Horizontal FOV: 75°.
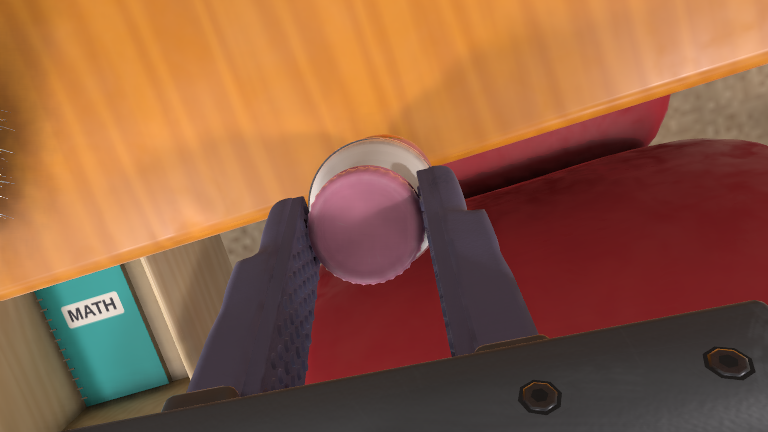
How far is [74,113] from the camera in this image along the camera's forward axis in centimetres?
28.2

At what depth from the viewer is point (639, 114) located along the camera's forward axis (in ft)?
1.725

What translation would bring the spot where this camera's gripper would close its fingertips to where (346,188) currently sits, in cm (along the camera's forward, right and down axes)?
(-1.6, -0.5, -0.6)

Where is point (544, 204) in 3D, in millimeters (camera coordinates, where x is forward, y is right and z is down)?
(411, 131, -9)

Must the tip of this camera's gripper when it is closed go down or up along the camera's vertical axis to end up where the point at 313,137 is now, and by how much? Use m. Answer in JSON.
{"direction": "up", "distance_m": 0.042}

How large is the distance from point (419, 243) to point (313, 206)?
1.21 inches

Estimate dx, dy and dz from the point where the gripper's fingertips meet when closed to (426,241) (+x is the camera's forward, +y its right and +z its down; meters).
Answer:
(0.017, 0.019, 0.010)

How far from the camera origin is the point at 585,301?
12.20 inches

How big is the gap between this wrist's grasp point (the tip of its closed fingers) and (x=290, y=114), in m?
0.145

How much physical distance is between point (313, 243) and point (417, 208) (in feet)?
0.099

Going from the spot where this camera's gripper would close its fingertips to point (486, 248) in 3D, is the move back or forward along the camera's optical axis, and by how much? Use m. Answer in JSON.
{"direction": "back", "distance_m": 0.047}

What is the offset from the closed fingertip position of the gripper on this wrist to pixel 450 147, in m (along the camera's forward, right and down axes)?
(0.127, 0.042, -0.036)

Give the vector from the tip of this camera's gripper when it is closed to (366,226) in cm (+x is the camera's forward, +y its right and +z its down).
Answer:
(-1.5, 0.0, 0.4)

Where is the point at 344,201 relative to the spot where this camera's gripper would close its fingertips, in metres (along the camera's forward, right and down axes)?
(-0.015, -0.006, -0.002)

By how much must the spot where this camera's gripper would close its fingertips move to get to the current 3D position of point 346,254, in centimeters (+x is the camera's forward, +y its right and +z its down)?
(-1.3, -0.5, 1.2)

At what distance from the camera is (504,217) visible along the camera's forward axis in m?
0.412

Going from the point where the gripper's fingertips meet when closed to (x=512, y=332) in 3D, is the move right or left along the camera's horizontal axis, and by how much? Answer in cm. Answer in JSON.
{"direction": "right", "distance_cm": 2.6}

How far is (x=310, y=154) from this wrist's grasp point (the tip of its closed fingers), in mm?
138

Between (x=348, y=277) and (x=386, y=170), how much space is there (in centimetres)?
3.2

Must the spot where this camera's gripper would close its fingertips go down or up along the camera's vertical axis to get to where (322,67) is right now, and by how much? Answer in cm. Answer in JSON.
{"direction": "up", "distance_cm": 7.9}
